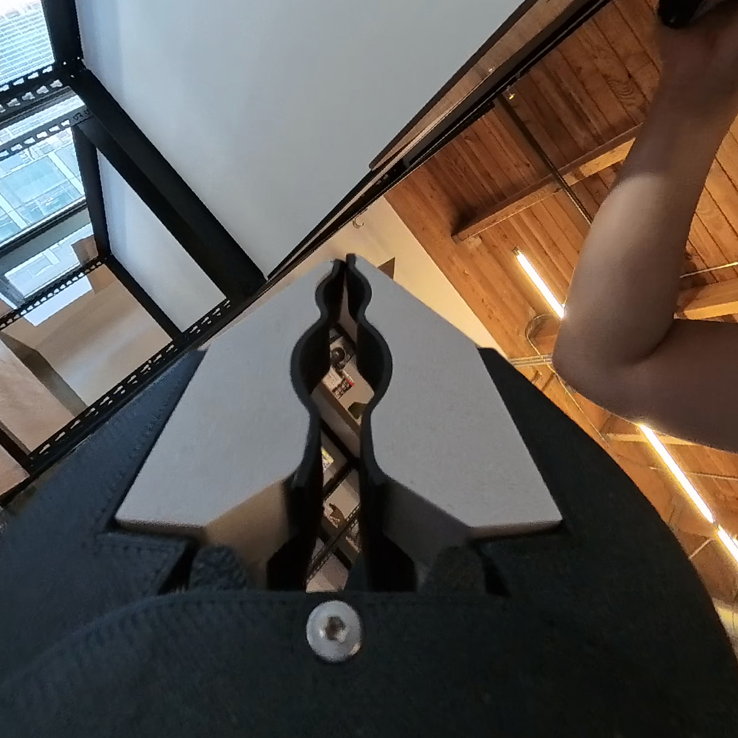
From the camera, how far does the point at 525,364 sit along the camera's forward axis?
14.856ft

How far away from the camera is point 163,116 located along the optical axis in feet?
2.654

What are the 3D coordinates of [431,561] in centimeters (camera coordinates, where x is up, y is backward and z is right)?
(-2.8, -7.6, 0.9)

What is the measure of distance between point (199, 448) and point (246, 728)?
0.126ft

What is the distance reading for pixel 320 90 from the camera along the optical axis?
51.0 cm

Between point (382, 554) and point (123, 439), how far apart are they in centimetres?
31.5

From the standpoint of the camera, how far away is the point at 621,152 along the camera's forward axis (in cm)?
279.3

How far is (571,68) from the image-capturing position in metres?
2.822

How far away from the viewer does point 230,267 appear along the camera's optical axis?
999 millimetres

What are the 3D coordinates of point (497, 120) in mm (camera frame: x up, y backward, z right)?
(1917, -3384, 970)

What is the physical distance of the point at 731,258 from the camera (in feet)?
10.294

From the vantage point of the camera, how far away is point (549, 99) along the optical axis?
304.5 centimetres

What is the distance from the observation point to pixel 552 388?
4.675m

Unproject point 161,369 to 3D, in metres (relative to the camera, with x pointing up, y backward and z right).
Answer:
(0.009, -0.926, -0.415)
